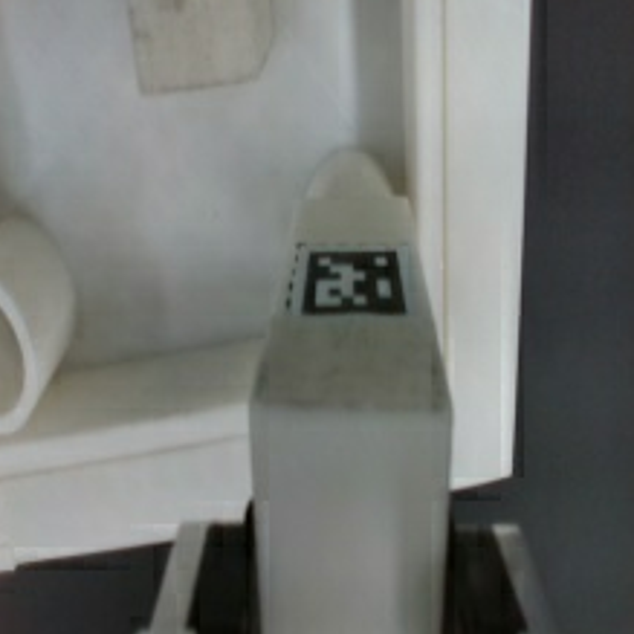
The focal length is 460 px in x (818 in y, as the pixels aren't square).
camera to the spot at pixel (x=123, y=88) distance pls
Give it in mm. Answer: 149 mm.
Which one is closer up, the spot at pixel (x=105, y=545) or the spot at pixel (x=429, y=528)? Answer: The spot at pixel (x=429, y=528).
The spot at pixel (x=36, y=464) from the spot at pixel (x=612, y=568), distance? Give it in mm. Answer: 228 mm.
In the actual world, the spot at pixel (x=209, y=250) is how far from the spot at pixel (x=123, y=88)? Give it in mm. Answer: 40 mm.
Which is nearest the camera out of the spot at pixel (x=612, y=568) and the spot at pixel (x=209, y=250)? Answer: The spot at pixel (x=209, y=250).
What's the length of the vector from the spot at pixel (x=105, y=545) to the spot at pixel (x=620, y=180)? Give it in mm. Answer: 191 mm.
